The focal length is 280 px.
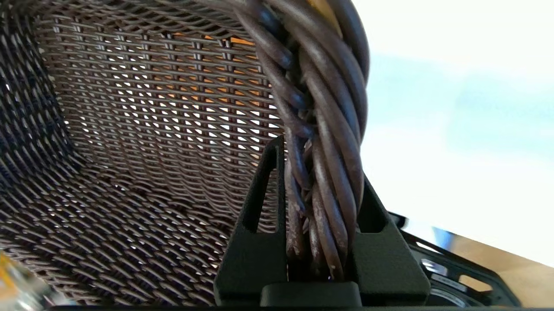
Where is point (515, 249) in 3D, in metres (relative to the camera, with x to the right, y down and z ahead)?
(0.298, 0.115, 0.348)

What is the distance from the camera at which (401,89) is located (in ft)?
1.231

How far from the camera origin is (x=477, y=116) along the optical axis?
33.1 centimetres

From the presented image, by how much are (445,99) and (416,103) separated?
0.034m

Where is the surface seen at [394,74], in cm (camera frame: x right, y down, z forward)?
(15.7, -11.1, 37.5)

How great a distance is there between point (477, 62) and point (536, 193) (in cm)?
16.5

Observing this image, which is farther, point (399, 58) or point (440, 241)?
point (440, 241)

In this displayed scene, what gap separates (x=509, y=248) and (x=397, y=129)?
0.667 feet

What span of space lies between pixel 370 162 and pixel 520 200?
7.26 inches

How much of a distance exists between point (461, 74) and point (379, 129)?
0.121 m

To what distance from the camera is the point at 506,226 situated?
0.347m

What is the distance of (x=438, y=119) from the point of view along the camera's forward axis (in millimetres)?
359

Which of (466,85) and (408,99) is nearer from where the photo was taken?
(466,85)

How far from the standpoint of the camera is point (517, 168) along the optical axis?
323mm

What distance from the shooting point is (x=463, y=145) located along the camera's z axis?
349mm

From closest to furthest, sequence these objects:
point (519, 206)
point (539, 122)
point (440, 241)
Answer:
point (539, 122), point (519, 206), point (440, 241)

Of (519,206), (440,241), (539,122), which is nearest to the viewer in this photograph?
(539,122)

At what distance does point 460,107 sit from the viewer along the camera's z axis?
13.34 inches

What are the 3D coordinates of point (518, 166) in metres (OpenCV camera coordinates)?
(0.279, 0.011, 0.322)

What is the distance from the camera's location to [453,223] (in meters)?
0.386

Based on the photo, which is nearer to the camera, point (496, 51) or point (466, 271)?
point (496, 51)

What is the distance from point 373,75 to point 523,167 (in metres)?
0.208

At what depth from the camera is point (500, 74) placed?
1.004 feet
